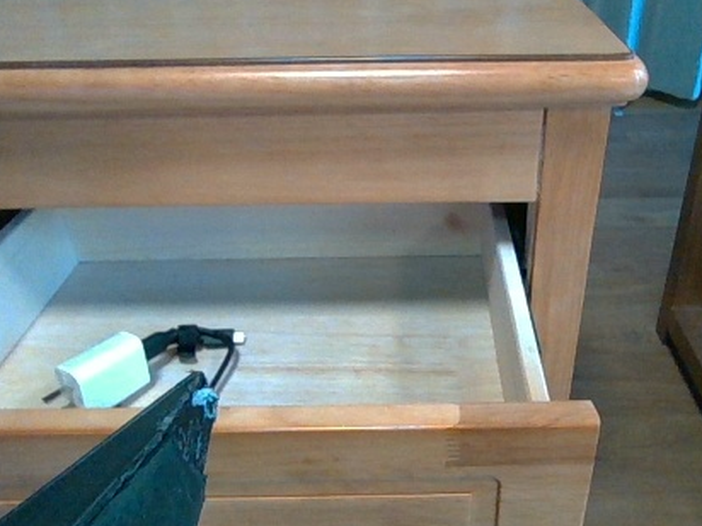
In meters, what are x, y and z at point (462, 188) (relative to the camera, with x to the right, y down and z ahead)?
(0.067, -0.045, 0.404)

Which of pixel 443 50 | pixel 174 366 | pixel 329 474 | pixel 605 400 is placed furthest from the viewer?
pixel 605 400

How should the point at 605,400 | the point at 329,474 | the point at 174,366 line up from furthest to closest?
the point at 605,400 → the point at 174,366 → the point at 329,474

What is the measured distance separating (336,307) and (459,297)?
9.2 cm

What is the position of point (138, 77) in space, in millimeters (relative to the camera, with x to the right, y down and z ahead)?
(-113, -100, 374)

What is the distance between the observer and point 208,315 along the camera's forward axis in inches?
20.17

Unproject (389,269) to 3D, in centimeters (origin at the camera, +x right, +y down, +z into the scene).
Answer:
(3.1, 0.5, 54.0)

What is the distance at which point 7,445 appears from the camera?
292 mm

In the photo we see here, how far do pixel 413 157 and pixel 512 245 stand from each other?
0.094 meters

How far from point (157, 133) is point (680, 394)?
0.693m

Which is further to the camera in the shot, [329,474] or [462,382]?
[462,382]

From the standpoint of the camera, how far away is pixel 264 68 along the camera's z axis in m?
0.370

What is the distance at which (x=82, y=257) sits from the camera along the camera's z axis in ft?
1.904

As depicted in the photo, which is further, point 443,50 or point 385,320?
point 385,320

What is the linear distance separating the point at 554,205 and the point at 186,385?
345 millimetres

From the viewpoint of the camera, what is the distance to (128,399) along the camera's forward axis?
445mm

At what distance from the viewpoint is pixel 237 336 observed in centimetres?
48.4

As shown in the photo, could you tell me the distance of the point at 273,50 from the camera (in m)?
0.383

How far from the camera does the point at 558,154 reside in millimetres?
385

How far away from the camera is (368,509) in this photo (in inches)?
11.75

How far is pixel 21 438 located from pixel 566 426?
21.9 centimetres

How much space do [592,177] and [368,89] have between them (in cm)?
14.4

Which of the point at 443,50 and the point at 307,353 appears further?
the point at 307,353
